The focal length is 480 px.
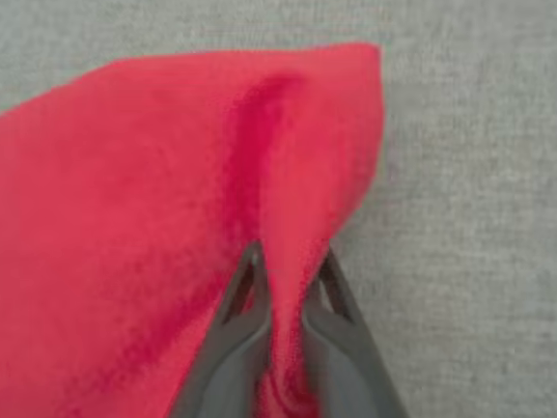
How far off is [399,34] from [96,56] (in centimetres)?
9.9

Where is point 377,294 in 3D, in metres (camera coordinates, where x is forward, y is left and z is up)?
(0.113, -0.023, -0.020)

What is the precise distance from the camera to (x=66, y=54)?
0.16 meters

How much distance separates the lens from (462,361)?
0.10 m

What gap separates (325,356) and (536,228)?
0.07m

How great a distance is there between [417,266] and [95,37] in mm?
131

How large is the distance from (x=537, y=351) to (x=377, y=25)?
0.09 m

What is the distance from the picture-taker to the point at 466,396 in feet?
0.34

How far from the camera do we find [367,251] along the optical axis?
117 mm

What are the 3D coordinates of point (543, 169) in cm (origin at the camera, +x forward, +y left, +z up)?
(11.3, -6.2, 0.9)

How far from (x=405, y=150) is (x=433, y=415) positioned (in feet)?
0.21

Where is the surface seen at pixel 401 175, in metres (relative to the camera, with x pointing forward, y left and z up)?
(0.121, -0.031, 0.008)

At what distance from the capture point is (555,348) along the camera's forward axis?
10.1 centimetres

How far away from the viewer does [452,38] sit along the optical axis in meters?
0.13

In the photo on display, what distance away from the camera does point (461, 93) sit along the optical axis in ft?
0.41

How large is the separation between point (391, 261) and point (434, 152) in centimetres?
3.0

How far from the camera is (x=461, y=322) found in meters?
0.11

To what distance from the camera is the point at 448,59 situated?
0.422ft
